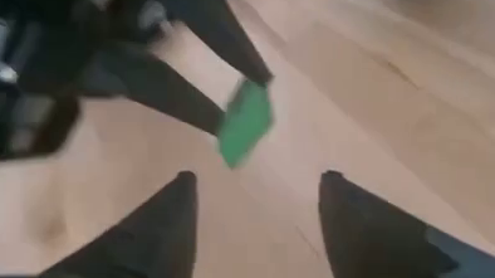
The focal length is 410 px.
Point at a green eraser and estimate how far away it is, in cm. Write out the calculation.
Pixel: (248, 121)
Opposite edges: (224, 113), (263, 136)
Apparent size = √((263 - 224)² + (136 - 113)²) = 45 px
Real size ≈ 1.5 cm
Depth = focal length × real size / apparent size = 410 × 1.5 / 45 = 13.7 cm
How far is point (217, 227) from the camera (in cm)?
27.7
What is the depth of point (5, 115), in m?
0.174
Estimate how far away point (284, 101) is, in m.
0.326
